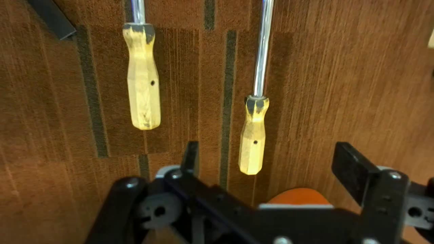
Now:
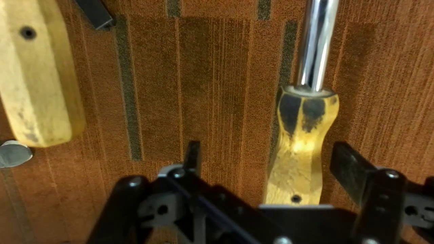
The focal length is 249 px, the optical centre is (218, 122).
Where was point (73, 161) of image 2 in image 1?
[36, 166]
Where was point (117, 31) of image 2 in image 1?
[78, 40]
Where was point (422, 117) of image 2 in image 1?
[329, 100]
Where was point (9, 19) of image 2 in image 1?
[149, 81]
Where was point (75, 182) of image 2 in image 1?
[39, 186]
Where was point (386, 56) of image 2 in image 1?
[302, 56]
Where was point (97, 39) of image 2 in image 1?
[58, 48]
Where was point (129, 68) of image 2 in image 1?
[92, 74]
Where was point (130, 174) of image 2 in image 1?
[97, 171]
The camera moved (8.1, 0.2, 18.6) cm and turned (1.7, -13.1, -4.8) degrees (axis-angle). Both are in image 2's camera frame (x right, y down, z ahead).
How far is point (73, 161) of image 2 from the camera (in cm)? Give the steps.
Match in image 1: (36, 166)
Lens distortion: small
Without the rotation = (36, 166) rotated by (-1.7, 13.1, 4.8) degrees = (109, 156)
Shift in x = 109 - 73 = 36 px
Pixels from centre = 109 - 218 = -109 px
Depth = (focal length * move right - pixels from centre * move ahead) / shift = (249 * 8.1 - (-109) * 18.6) / 36 = (2016.9 - (-2027.4)) / 36 = 4044.3 / 36 = 112.3 cm
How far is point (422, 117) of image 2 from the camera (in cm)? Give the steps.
Match in image 1: (329, 100)
Lens distortion: small
Without the rotation = (329, 100) rotated by (-1.7, 13.1, 4.8) degrees = (408, 118)
Shift in x = 408 - 422 = -14 px
Pixels from centre = 408 - 218 = 190 px
Depth = (focal length * move right - pixels from centre * move ahead) / shift = (249 * 8.1 - 190 * 18.6) / (-14) = (2016.9 - 3534) / (-14) = -1517.1 / (-14) = 108.4 cm
